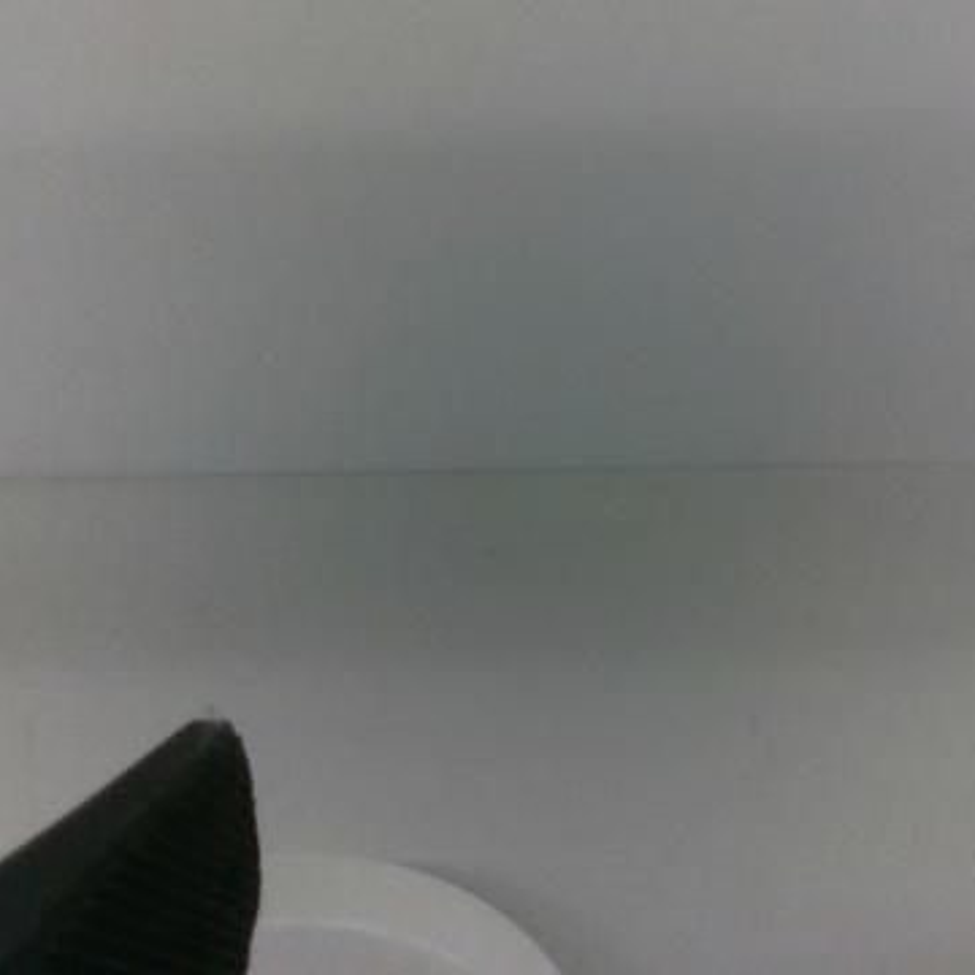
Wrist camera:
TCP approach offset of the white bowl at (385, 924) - 8 inches
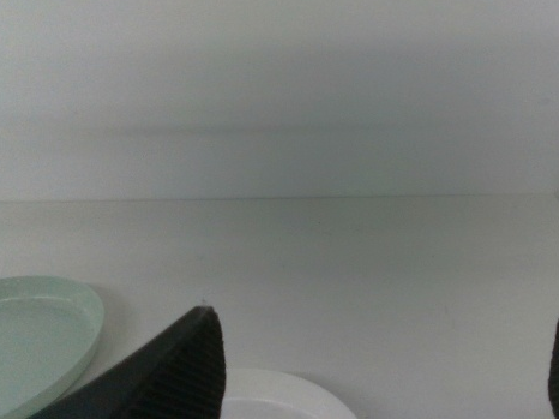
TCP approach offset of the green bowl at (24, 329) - 11 inches
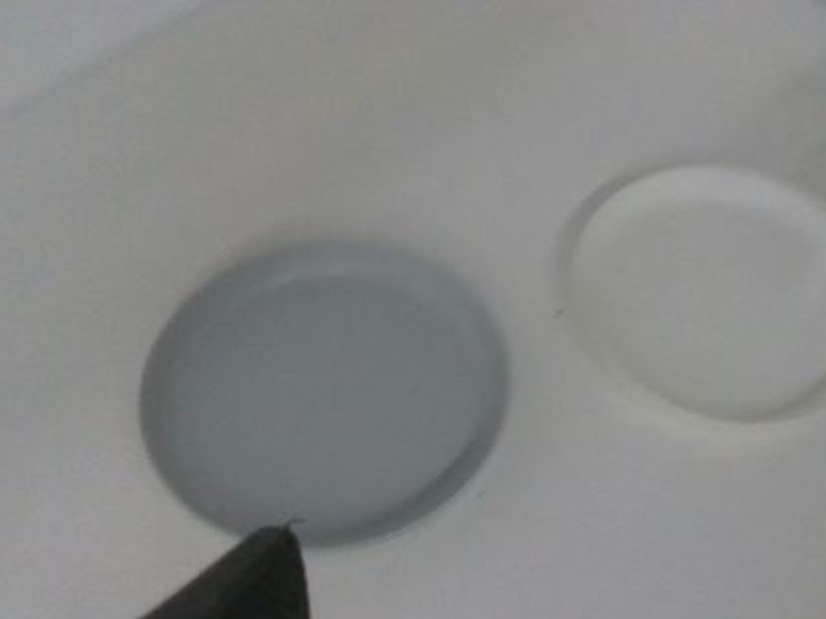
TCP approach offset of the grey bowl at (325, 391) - 14 inches
